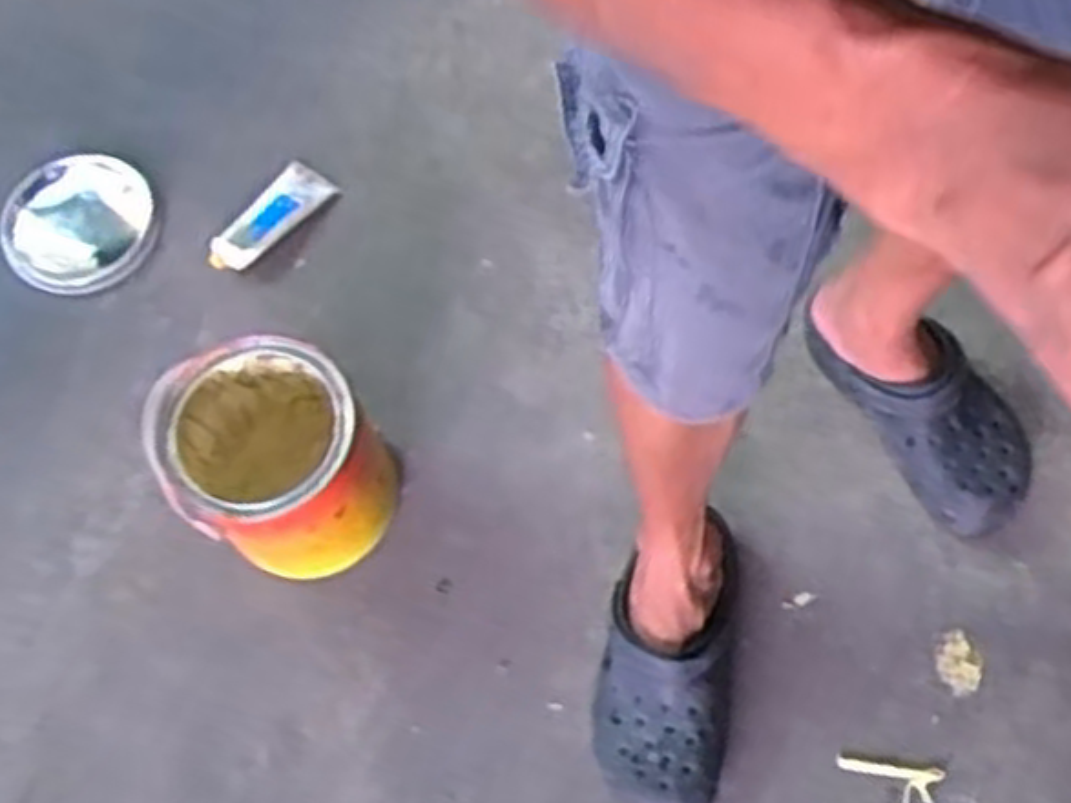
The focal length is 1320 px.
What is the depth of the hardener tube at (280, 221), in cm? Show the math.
Endpoints: (220, 269), (318, 173)
Physical span ~ 13.4 cm
Span in the image = sqrt((318 - 220)**2 + (269 - 173)**2) = 137 px
Depth = focal length * physical span / span in the image = 1320 * 13.4 / 137 = 129.1 cm
